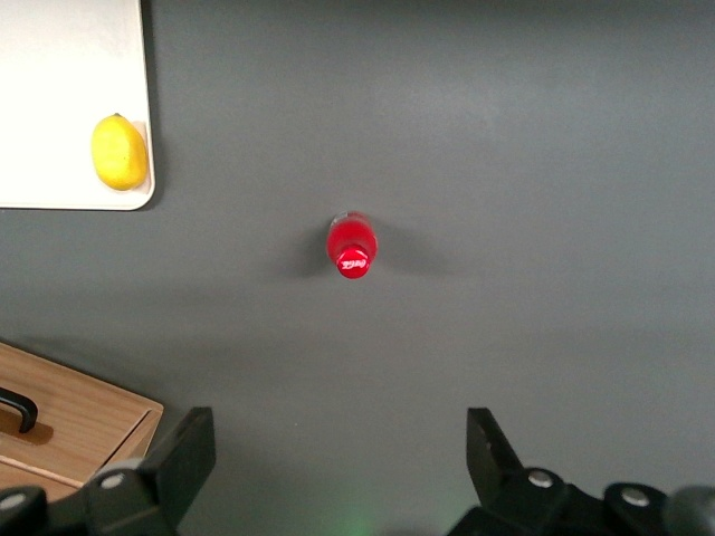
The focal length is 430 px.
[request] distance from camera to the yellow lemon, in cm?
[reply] 46.8 cm
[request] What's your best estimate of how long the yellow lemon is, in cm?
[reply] 8.1 cm
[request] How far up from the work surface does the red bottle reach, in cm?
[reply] 19.1 cm
